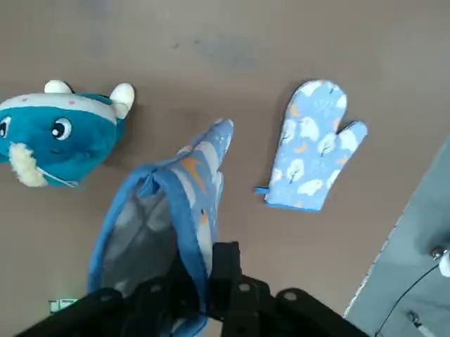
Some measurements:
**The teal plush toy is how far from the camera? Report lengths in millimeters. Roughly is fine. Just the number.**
300

